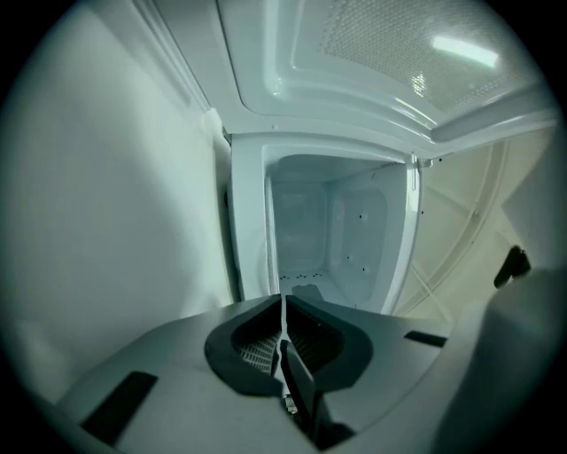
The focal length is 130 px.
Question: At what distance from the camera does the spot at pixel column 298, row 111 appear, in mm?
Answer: Around 72 mm.

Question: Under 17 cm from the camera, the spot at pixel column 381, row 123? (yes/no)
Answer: Yes

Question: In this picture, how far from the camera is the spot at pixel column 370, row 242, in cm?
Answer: The spot at pixel column 370, row 242 sits about 21.8 cm away.

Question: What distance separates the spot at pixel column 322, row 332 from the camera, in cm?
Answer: The depth is 6.4 cm.

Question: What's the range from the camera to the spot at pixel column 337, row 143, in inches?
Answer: That's 4.3 in.

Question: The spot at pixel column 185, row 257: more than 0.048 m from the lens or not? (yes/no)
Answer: Yes

